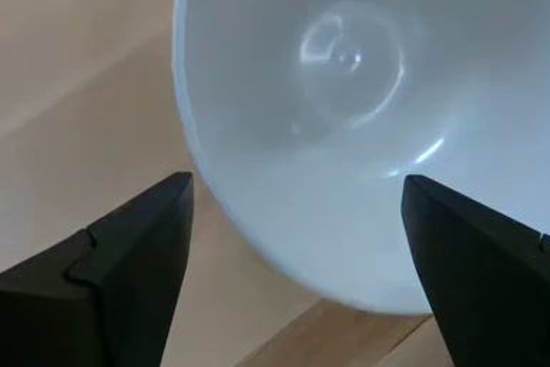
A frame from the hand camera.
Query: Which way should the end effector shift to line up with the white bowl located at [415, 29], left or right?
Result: right
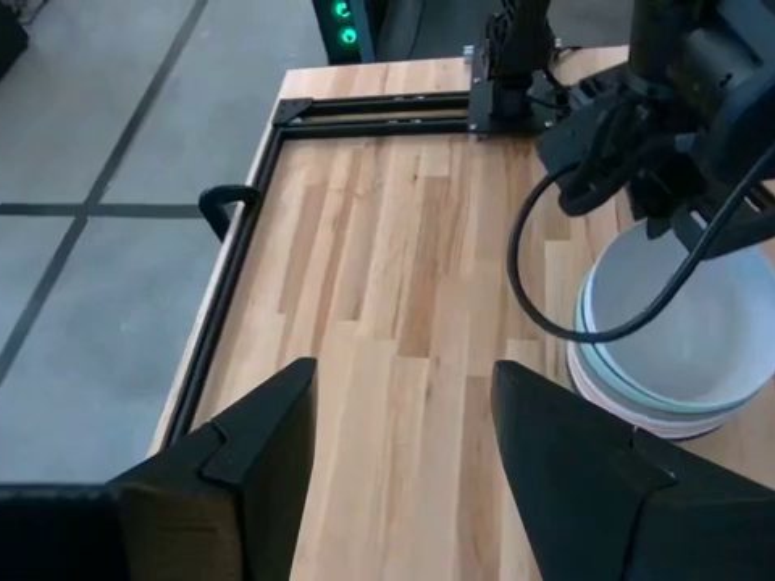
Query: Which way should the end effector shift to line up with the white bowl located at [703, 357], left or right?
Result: right
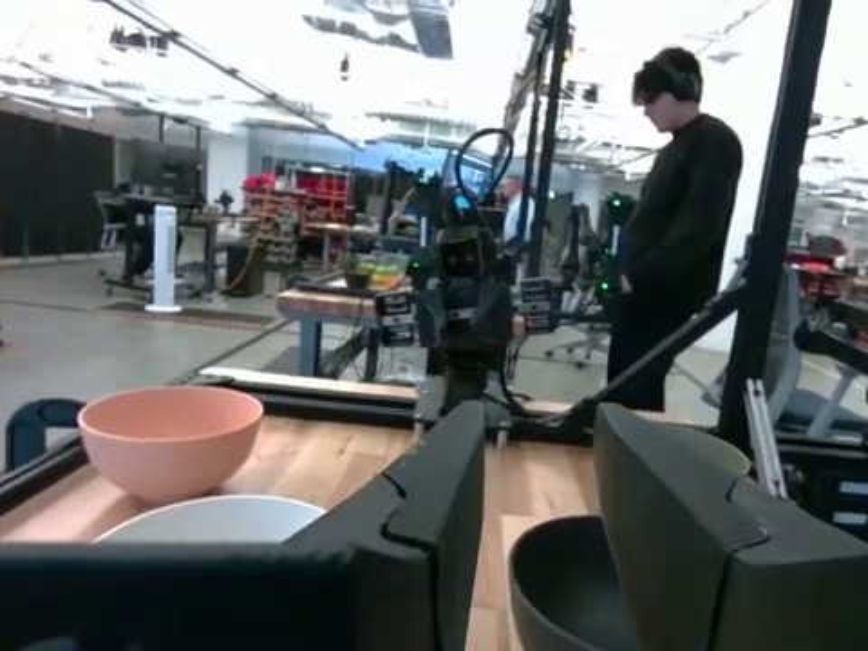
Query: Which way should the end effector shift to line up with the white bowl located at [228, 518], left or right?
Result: left
